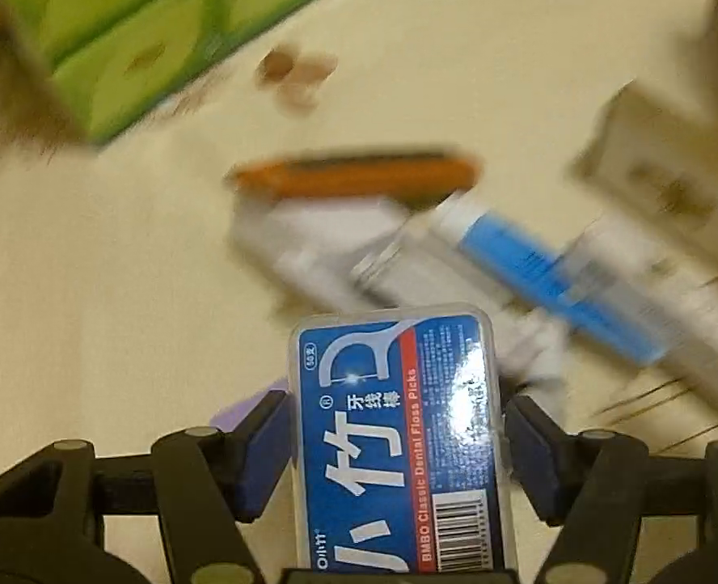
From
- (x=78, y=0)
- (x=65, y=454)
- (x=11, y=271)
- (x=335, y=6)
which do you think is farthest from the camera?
(x=335, y=6)

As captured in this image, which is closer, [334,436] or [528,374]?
[334,436]

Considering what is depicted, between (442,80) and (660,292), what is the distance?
0.23 meters

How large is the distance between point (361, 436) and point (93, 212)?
0.32m

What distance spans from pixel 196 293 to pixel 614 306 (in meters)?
0.23

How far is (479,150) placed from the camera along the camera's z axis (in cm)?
37.5

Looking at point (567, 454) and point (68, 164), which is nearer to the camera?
point (567, 454)

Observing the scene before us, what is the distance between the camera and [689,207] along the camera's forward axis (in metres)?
0.30

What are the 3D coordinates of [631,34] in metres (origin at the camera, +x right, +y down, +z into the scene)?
(0.220, -0.210, 0.424)

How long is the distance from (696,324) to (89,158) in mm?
415

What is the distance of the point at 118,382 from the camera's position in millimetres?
321

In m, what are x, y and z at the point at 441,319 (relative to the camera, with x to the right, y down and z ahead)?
(0.021, 0.007, 0.154)

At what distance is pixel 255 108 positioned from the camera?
1.369 feet

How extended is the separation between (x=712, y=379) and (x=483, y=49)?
0.968ft

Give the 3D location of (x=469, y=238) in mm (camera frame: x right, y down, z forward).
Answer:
(58, -28, 313)

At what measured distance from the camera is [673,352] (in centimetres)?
27.0

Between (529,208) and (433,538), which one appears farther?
(529,208)

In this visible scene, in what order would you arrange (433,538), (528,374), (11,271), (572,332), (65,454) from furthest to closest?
(11,271) > (572,332) > (528,374) > (433,538) > (65,454)

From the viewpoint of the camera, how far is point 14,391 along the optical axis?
0.33 metres

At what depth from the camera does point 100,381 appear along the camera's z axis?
323 mm

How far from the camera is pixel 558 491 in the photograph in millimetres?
99

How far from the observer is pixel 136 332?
336 mm

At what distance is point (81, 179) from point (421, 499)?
37.1cm
